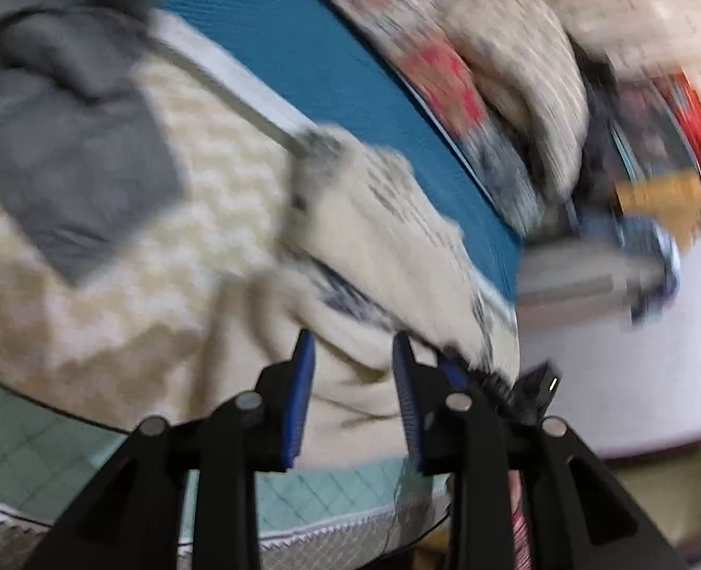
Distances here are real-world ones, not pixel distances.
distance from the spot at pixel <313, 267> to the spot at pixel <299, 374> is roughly 16.6 cm
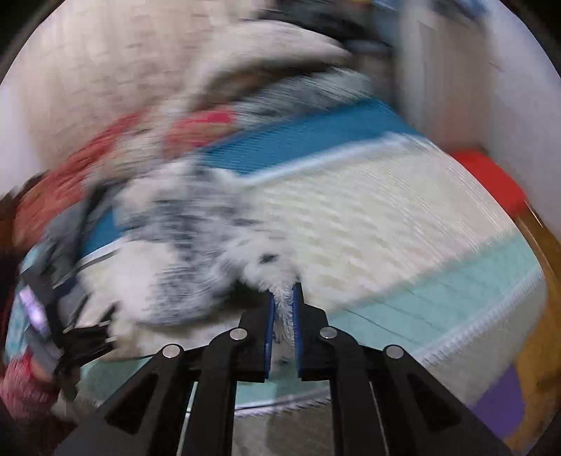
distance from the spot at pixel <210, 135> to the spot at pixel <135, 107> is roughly 73.0 cm
